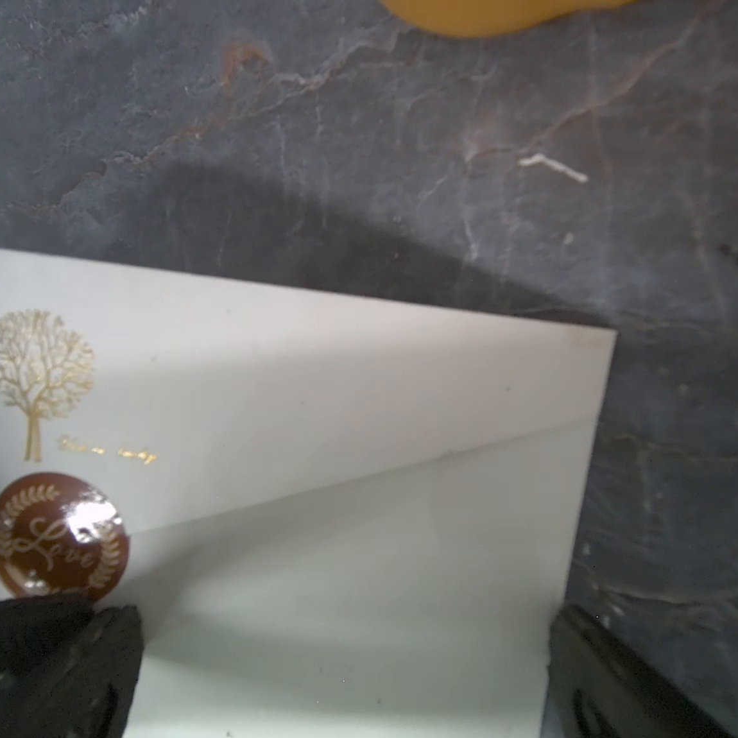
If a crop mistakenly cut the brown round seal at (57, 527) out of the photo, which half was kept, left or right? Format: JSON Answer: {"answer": "right"}
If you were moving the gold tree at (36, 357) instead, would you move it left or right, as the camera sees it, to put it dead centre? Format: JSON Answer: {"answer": "right"}
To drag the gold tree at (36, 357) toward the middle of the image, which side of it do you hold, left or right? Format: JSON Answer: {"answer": "right"}
